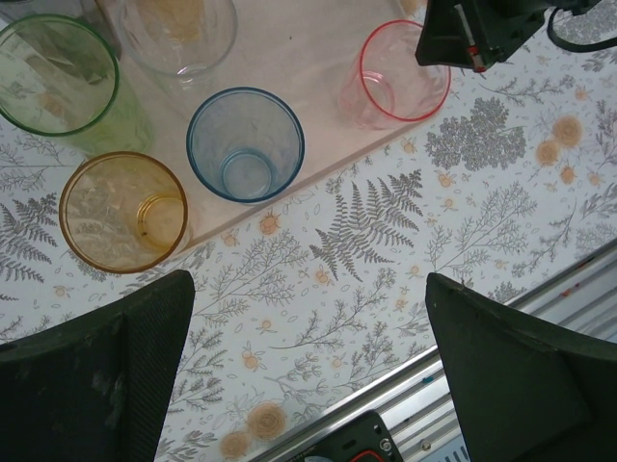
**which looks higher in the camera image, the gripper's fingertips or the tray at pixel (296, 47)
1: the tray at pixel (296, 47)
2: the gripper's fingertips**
1

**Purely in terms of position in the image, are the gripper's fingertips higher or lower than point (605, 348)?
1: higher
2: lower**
1

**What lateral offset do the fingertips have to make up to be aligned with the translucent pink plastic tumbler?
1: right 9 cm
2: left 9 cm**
1

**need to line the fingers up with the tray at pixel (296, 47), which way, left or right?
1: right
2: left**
2

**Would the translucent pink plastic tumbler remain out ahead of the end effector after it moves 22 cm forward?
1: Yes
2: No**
1

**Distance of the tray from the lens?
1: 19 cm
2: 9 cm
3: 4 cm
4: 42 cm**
4

